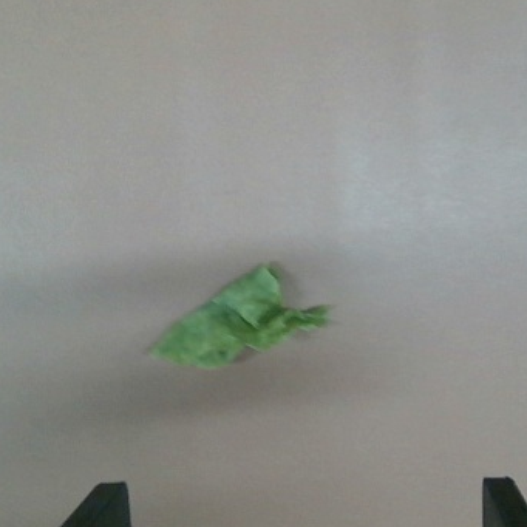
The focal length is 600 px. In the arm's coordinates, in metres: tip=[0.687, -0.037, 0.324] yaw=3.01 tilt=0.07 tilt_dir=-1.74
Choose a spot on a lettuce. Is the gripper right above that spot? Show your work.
Lettuce: pixel (237, 326)
Going straight down, the gripper lands at: (330, 322)
Error right in the image ≈ -0.076 m
Error up in the image ≈ -0.002 m
Image right, in the arm's axes = (cos(yaw), sin(yaw)) = (cos(3.01), sin(3.01)) = (-0.991, 0.131)
Image up, in the arm's axes = (-sin(yaw), cos(yaw)) = (-0.131, -0.991)
Move = error right * image right + error up * image up = -0.076 * (-0.991, 0.131) + (-0.002) * (-0.131, -0.991) = (0.076, -0.008) m
New position = tip + move = (0.687, -0.037) + (0.076, -0.008) = (0.763, -0.045) m
Length of the move = sqrt(0.076^2 + (-0.008)^2) = 0.076 m
Lined up (within 0.02 m)? 0.076 >= 0.02, so no
